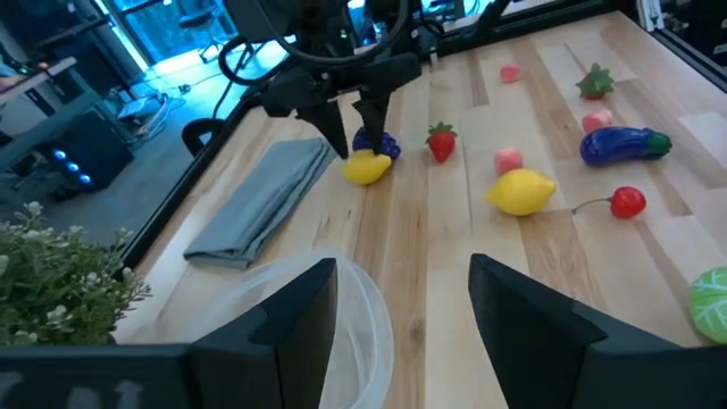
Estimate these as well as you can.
Pick the nearer of the container and the red strawberry at (440, 141). -> the container
20 millimetres of clearance, enough for the red strawberry at (440, 141)? (Y/N) -> N
What's the z-distance of the grey-blue cloth at (228, 244) from the camera in mm? -> about 428 millimetres
What width must the gripper clear to close on the yellow fruit at (524, 189) in mm? -> about 46 millimetres
Now find how far the red strawberry at (440, 141) is from the yellow fruit at (524, 189). (in mm) -> about 142 millimetres
